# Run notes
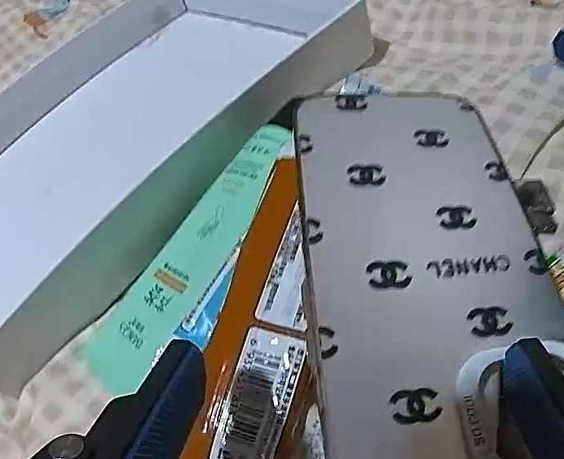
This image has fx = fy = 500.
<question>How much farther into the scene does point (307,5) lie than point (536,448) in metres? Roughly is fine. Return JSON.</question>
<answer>{"answer_m": 0.17}</answer>
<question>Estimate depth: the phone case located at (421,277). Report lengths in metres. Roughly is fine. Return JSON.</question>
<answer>{"answer_m": 0.13}</answer>
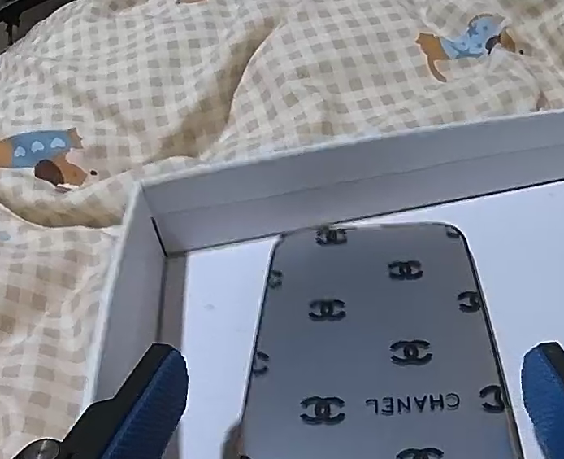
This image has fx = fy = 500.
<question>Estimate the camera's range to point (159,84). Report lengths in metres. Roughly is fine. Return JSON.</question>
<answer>{"answer_m": 0.27}</answer>
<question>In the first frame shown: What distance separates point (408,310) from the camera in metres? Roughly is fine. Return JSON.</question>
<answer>{"answer_m": 0.12}</answer>
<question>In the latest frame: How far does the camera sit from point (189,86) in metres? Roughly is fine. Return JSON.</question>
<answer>{"answer_m": 0.27}</answer>
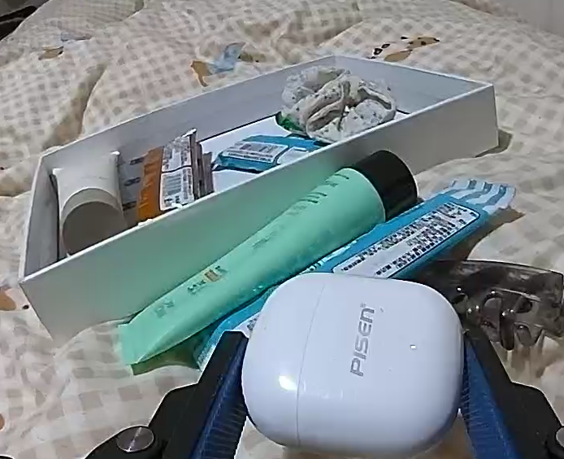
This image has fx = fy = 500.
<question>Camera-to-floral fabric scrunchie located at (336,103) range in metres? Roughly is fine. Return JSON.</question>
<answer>{"answer_m": 0.30}</answer>
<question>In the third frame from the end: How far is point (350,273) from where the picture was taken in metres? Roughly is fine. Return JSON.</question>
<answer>{"answer_m": 0.13}</answer>
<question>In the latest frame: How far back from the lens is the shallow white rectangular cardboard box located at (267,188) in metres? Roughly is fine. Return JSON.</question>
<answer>{"answer_m": 0.22}</answer>
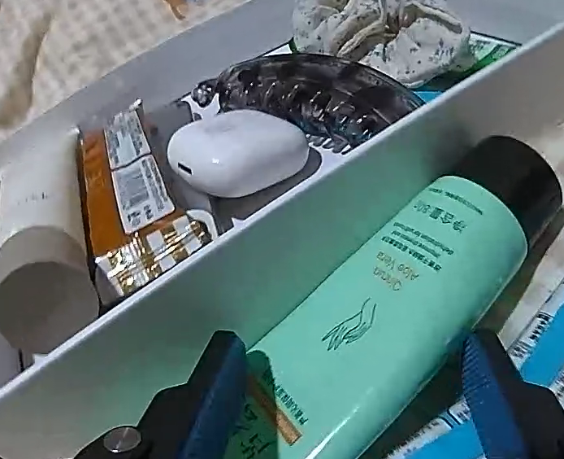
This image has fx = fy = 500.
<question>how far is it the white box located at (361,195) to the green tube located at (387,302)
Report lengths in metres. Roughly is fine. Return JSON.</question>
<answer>{"answer_m": 0.03}</answer>
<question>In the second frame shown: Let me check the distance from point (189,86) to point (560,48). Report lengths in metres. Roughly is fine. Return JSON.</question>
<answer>{"answer_m": 0.21}</answer>
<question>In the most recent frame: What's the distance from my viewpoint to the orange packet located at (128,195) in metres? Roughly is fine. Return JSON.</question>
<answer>{"answer_m": 0.19}</answer>
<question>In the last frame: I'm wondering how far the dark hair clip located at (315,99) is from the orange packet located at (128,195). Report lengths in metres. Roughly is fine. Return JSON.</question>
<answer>{"answer_m": 0.08}</answer>
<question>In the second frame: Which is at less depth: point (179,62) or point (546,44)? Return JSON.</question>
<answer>{"answer": "point (546,44)"}</answer>
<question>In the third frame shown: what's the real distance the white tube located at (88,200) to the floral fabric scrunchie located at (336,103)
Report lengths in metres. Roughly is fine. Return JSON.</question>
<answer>{"answer_m": 0.16}</answer>
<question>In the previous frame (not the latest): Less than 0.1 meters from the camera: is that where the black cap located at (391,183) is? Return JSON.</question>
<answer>{"answer": false}</answer>
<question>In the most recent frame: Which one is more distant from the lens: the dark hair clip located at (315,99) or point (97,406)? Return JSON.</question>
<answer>{"answer": "dark hair clip located at (315,99)"}</answer>
